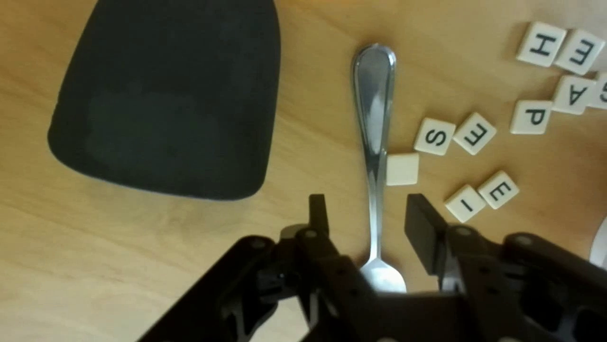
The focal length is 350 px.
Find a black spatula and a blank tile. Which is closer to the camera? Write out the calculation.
Black spatula: pixel (170, 99), depth ≈ 15.4 cm
Blank tile: pixel (403, 169), depth ≈ 20.1 cm
Comparison: 15.4 < 20.1
Answer: black spatula
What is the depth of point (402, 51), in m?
0.18
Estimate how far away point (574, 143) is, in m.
0.20
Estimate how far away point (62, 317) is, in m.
0.24
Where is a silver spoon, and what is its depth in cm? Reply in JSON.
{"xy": [376, 162], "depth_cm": 20.1}
